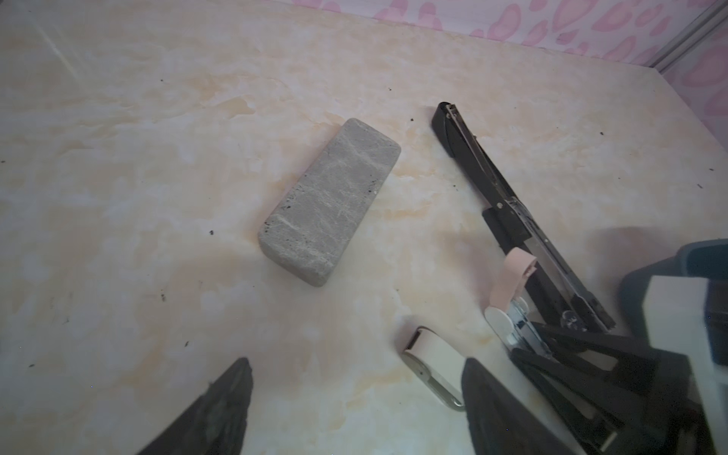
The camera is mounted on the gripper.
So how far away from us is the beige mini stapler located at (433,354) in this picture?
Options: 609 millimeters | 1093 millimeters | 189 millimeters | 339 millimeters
189 millimeters
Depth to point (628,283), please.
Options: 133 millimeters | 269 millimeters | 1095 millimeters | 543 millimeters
269 millimeters
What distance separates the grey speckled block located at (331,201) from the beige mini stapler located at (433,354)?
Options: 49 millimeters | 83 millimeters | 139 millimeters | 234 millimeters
139 millimeters
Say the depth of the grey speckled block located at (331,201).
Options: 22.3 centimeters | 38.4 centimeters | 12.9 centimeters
22.3 centimeters
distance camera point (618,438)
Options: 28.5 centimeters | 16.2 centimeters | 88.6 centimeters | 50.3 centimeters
16.2 centimeters
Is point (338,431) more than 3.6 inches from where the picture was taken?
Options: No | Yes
Yes
